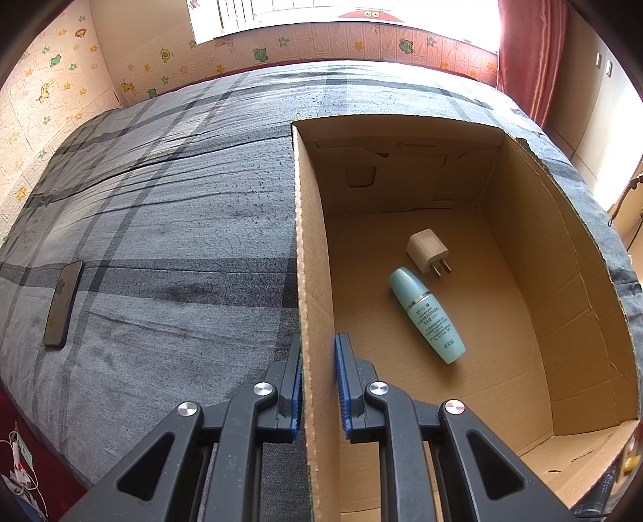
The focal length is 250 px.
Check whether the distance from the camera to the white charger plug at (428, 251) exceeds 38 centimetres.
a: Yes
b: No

b

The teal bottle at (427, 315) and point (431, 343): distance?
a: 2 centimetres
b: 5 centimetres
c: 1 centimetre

a

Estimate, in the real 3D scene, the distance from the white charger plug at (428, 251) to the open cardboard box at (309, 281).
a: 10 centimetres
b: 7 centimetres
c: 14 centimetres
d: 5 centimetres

c

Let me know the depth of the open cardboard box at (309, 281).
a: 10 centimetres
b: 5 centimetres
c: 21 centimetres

a

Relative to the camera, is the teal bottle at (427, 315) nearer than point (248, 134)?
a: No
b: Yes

b

